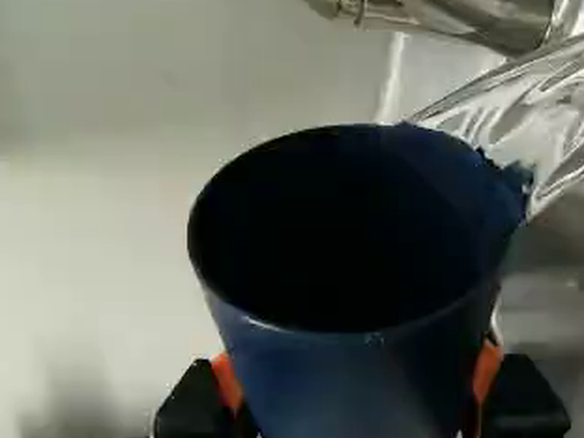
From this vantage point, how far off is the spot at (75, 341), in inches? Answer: Its depth is about 23.0 inches.
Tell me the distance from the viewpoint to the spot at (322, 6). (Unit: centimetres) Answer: It's roughly 32.9 centimetres from the lens.
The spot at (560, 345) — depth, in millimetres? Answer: The spot at (560, 345) sits about 379 millimetres away.
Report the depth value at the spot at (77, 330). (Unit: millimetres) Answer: 577 millimetres from the camera.
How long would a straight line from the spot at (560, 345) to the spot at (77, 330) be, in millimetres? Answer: Around 545 millimetres, point to point.
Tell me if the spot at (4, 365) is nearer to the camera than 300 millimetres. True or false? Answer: false
